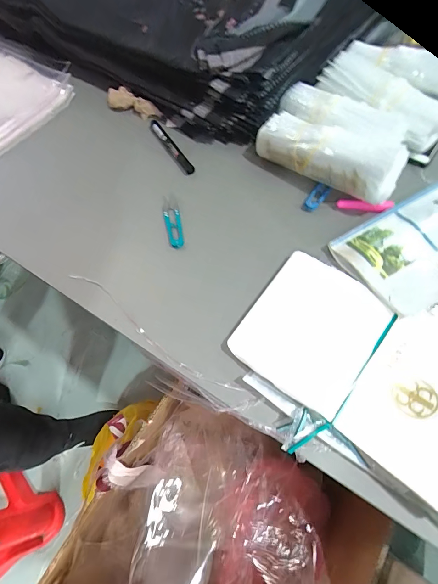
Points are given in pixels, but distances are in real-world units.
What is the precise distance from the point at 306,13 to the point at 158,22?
342 mm

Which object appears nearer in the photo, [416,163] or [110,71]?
[416,163]

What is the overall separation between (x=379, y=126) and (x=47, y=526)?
121.3cm

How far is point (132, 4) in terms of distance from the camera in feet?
1.83

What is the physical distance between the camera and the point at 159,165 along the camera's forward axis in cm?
55.3

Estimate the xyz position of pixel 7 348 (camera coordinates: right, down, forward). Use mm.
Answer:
(-777, 206, 1134)

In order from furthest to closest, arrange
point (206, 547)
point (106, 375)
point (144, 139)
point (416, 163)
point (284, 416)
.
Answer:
1. point (106, 375)
2. point (144, 139)
3. point (416, 163)
4. point (206, 547)
5. point (284, 416)

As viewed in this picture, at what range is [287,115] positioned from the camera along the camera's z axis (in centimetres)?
47.6

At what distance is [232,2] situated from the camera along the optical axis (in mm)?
497

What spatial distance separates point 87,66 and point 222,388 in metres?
0.65

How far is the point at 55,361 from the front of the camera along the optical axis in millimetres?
1113

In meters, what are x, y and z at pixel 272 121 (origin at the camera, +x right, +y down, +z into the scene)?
(0.084, -0.266, 0.482)

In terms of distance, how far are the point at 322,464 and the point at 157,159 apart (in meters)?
0.53

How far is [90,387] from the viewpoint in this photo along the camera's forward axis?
1.07m

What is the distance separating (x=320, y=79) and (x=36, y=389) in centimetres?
120.1

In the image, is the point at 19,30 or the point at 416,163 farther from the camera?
the point at 19,30

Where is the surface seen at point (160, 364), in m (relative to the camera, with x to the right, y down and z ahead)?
(-0.074, 0.093, 0.395)

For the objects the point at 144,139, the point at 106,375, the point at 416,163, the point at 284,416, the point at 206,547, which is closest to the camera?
the point at 284,416

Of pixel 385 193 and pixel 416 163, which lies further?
pixel 416 163

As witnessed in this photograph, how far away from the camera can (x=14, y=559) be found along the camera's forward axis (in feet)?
2.58

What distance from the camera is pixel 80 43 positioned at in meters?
0.58

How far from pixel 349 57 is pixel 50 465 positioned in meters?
1.27

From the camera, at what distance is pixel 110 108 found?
0.59 meters
